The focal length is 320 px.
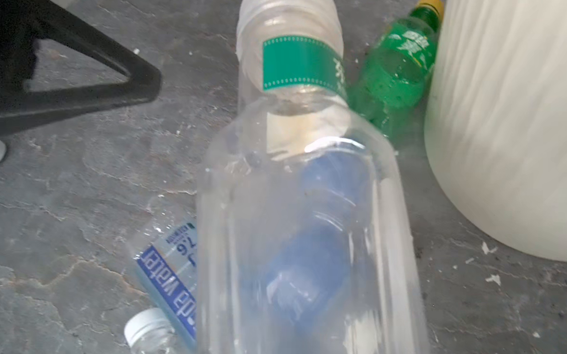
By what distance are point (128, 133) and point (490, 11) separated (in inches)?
13.88

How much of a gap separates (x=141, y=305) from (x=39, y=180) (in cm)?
18.8

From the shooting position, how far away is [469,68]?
0.569 ft

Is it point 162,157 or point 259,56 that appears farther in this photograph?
point 162,157

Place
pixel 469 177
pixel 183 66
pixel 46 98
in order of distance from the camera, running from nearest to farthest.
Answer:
pixel 46 98 < pixel 469 177 < pixel 183 66

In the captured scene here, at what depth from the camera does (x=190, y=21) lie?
1.439 ft

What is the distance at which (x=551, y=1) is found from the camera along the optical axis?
0.110 meters

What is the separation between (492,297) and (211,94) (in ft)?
1.092

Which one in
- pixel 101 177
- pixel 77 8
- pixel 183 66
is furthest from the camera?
pixel 77 8

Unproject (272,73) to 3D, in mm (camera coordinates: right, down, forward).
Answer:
(-3, -35, 127)

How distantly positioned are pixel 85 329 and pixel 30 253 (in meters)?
0.101

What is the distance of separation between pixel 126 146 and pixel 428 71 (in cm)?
31.2

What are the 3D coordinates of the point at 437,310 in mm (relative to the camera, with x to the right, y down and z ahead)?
(123, 99, 235)

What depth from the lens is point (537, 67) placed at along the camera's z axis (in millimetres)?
126

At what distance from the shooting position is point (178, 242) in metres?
0.247

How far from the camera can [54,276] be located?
1.063ft

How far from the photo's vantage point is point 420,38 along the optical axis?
27.9 centimetres

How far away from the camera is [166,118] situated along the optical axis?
379mm

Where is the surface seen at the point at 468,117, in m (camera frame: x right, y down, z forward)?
(0.112, -0.034, 0.188)

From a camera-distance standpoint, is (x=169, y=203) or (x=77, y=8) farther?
(x=77, y=8)

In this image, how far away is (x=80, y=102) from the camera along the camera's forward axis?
0.553 ft

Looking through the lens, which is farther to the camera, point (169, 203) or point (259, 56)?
point (169, 203)

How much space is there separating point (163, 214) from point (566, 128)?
314mm
